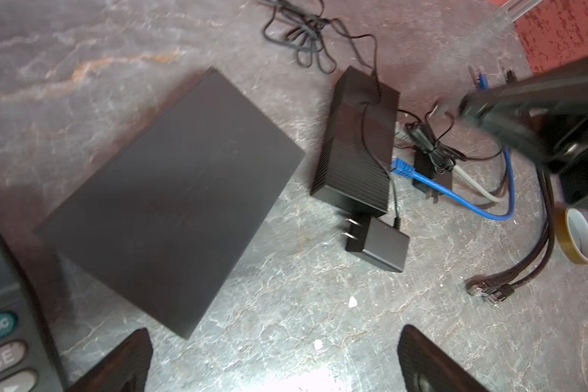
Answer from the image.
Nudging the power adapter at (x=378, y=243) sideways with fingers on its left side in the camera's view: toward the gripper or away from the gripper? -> away from the gripper
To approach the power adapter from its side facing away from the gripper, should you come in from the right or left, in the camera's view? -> right
